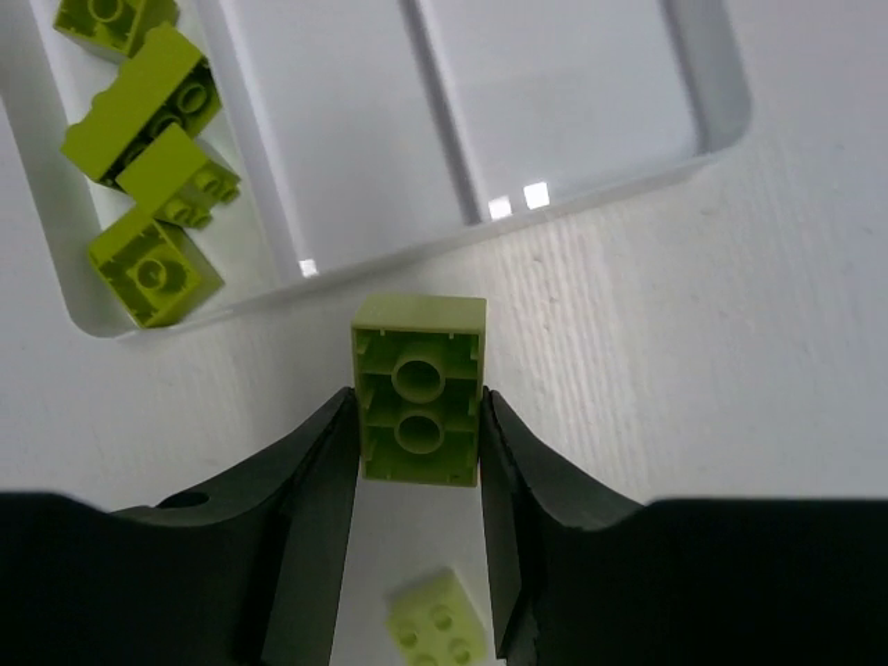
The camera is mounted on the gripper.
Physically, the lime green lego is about 1.9 inches in length.
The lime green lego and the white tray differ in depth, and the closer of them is the lime green lego.
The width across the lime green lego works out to 1.2 inches.
